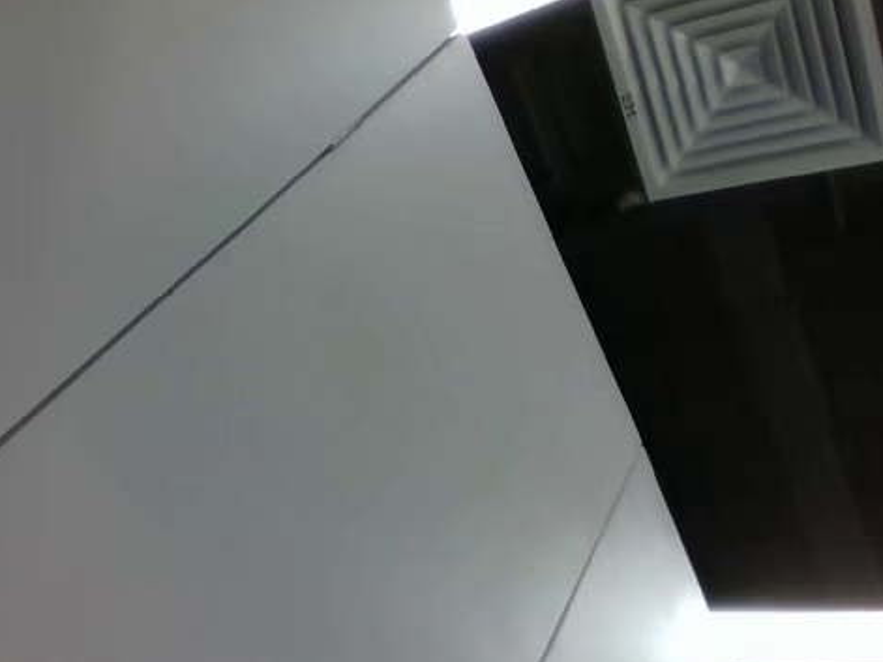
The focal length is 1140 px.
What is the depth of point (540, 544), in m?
0.841
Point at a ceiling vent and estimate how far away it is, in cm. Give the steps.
Position in the image: (741, 40)
Edge pixels: (617, 87), (876, 35)
Apparent span = √((876 − 617)² + (87 − 35)²) = 264 px
Actual span ≈ 37.4 cm
Distance = focal length × actual span / apparent span = 1140 × 37.4 / 264 = 161.5 cm
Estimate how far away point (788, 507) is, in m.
2.631
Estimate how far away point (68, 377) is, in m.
0.542
